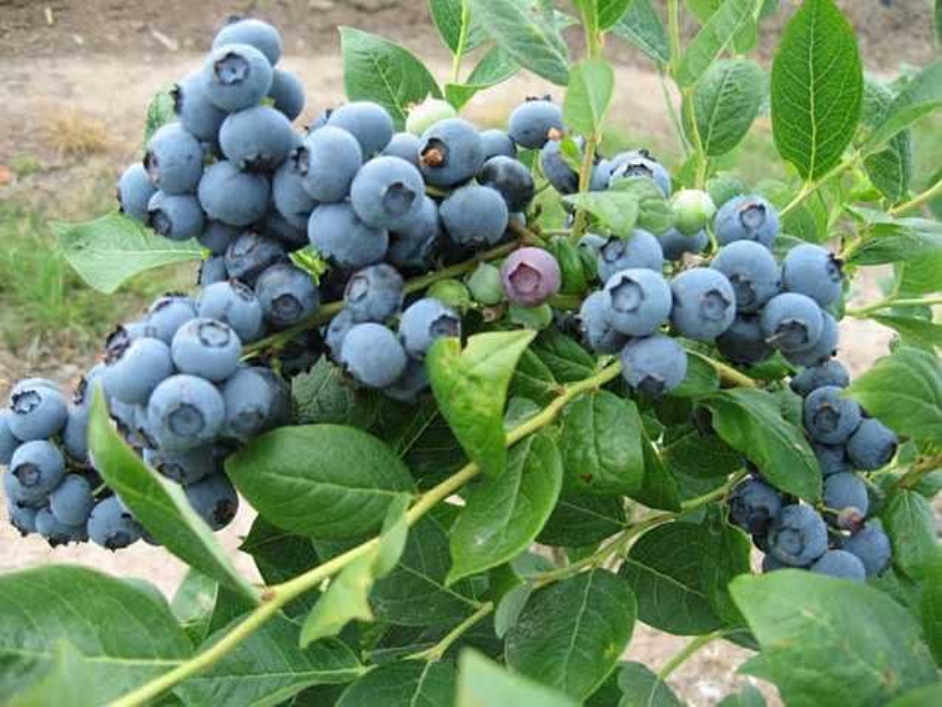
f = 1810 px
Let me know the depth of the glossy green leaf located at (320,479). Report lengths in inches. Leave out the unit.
16.0
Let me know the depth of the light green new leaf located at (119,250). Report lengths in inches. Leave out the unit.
18.8
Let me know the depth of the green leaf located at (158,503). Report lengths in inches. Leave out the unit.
14.7
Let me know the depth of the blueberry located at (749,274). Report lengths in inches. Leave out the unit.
16.3
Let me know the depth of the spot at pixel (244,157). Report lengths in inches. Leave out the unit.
15.6
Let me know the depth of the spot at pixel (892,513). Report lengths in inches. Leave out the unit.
18.5
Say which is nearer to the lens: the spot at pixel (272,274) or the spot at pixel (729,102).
spot at pixel (272,274)
